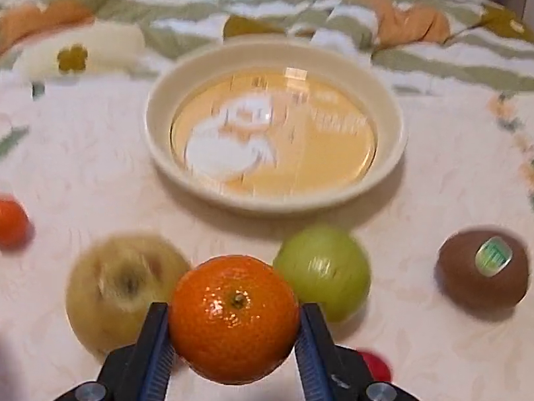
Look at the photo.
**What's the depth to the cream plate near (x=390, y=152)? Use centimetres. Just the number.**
26

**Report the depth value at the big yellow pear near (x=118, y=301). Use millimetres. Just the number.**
179

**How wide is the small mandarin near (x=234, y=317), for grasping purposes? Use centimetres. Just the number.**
4

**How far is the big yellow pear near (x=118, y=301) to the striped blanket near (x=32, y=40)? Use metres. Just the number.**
0.82

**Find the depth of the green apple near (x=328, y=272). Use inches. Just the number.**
8

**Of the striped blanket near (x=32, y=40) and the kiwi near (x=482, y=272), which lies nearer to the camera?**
kiwi

